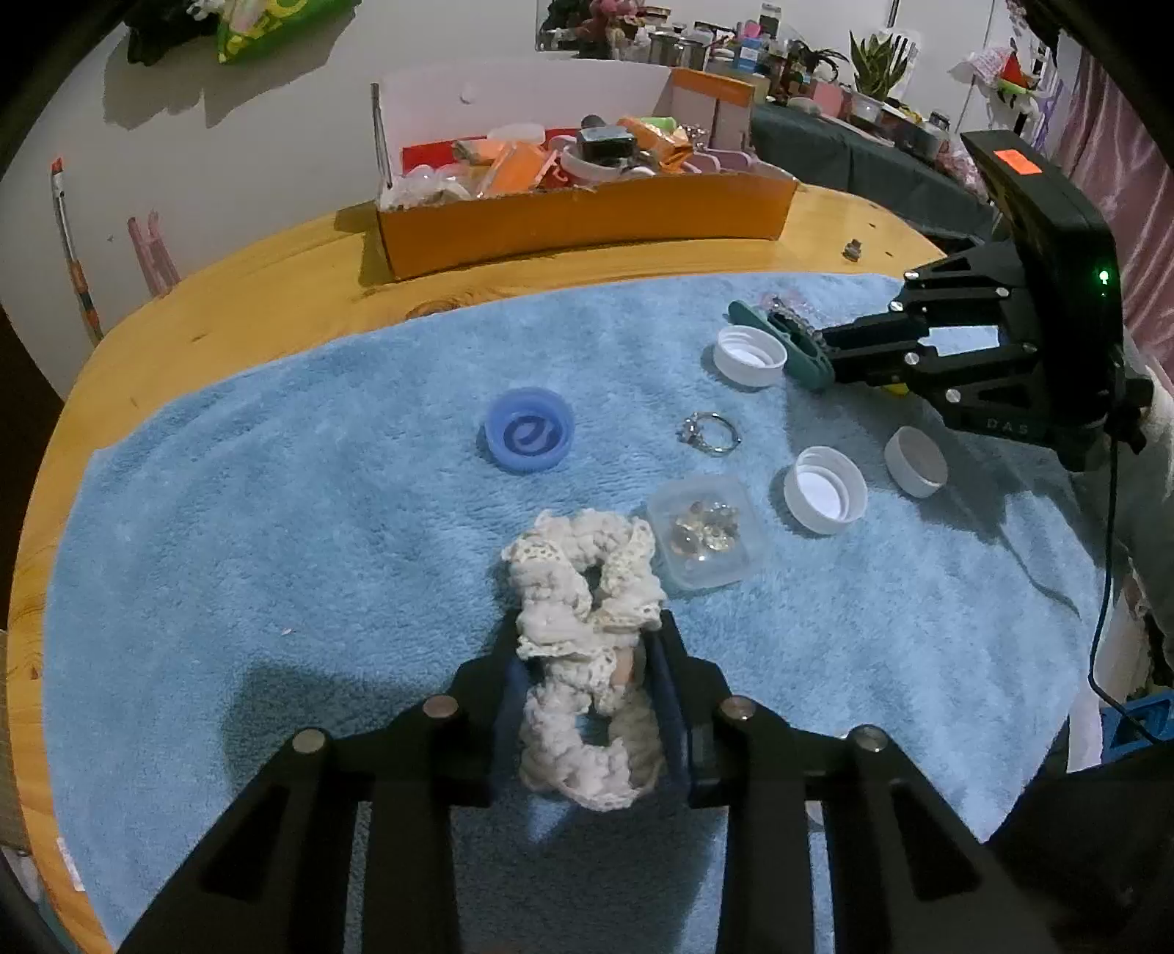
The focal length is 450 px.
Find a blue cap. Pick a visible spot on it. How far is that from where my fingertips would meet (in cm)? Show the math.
Where the fingertips would meet: pixel (587, 626), depth: about 13.1 cm
Blue cap: pixel (529, 437), depth: about 15.9 cm
Forward = object depth - fingertip depth = 15.9 - 13.1 = 2.8 cm
Right of the fingertips: about -2.1 cm
Down from the fingertips: about -6.1 cm
Distance = sqrt(forward^2 + right^2 + down^2) = sqrt(2.8^2 + (-2.1)^2 + (-6.1)^2) = 7.0 cm
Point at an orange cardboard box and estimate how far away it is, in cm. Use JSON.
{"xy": [588, 212], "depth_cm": 21.4}
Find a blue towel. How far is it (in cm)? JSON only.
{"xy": [294, 513], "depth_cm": 13.9}
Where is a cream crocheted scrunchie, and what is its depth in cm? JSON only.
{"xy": [580, 588], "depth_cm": 11.4}
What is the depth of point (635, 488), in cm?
15.2
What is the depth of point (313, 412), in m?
0.162
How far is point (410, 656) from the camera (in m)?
0.120
